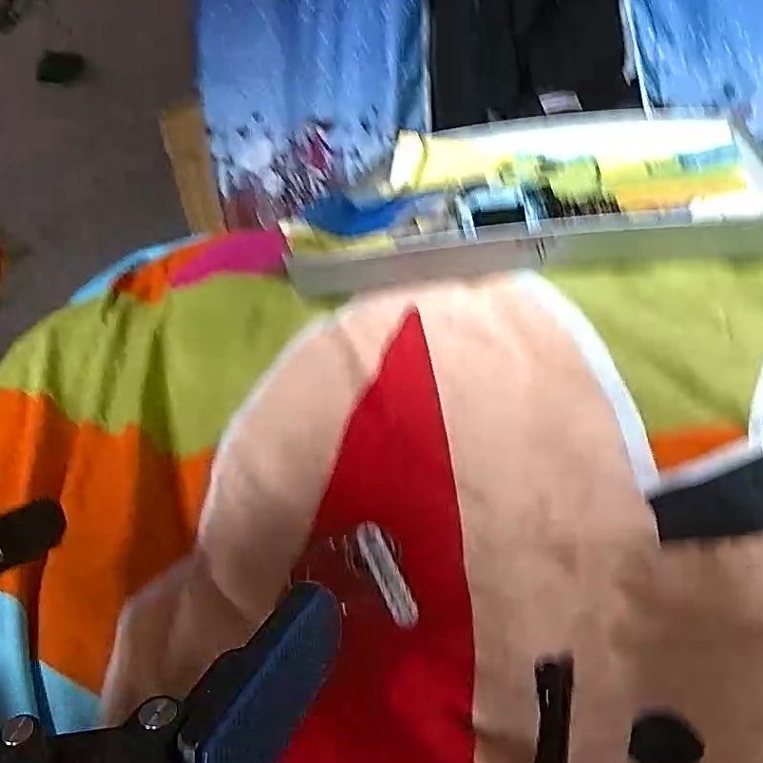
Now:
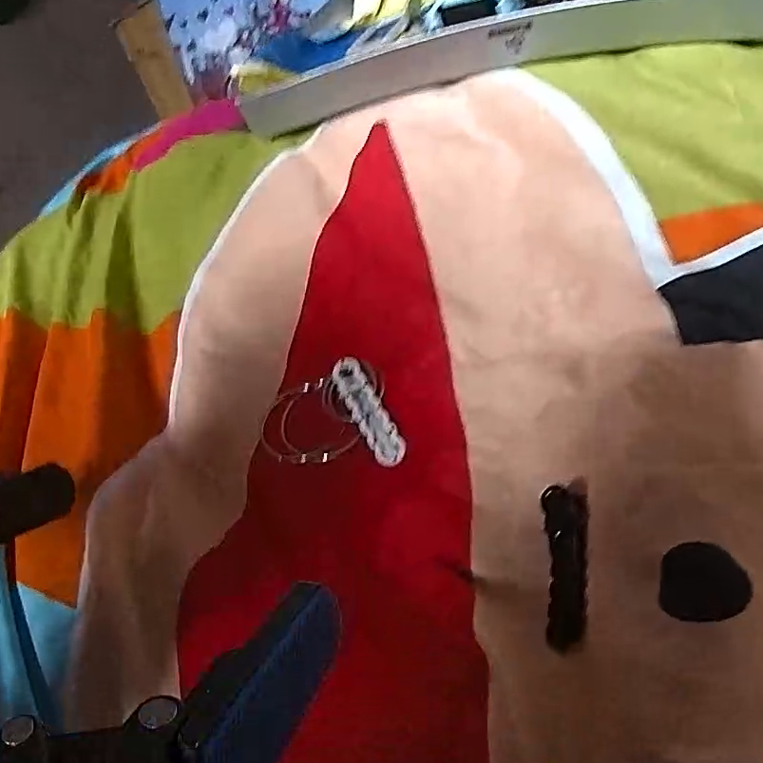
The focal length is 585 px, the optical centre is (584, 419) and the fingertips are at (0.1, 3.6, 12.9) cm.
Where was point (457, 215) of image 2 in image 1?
[476, 411]
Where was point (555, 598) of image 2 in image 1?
[541, 749]
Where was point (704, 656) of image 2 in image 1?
out of view
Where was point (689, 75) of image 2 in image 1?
[686, 298]
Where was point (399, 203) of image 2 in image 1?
[426, 392]
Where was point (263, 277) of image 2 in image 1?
[297, 436]
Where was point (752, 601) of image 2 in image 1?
[707, 759]
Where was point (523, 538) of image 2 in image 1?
[516, 698]
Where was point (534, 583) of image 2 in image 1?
[524, 736]
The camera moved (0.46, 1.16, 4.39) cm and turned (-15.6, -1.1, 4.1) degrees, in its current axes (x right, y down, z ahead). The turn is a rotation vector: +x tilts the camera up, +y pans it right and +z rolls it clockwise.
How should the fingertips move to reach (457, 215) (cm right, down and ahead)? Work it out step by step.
Match in image 1: (476, 411)
Lens distortion: too large to triangulate
Depth: about 27.9 cm
Right of the camera: about -6.4 cm
Down from the camera: about -10.4 cm
From the fingertips = (right, down, depth) - fingertips = (-6.4, -10.4, 27.9) - (0.1, 3.6, 12.9) = (-6.5, -14.0, 15.0) cm
Would closing now pinch that exact spot? no
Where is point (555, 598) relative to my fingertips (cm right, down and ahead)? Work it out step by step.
Match in image 1: (541, 749)
Lens distortion: too large to triangulate
Depth: about 18.4 cm
Right of the camera: about -1.0 cm
Down from the camera: about 5.8 cm
From the fingertips = (right, down, depth) - fingertips = (-1.0, 5.8, 18.4) - (0.1, 3.6, 12.9) = (-1.1, 2.2, 5.5) cm
Would closing now pinch that exact spot? no
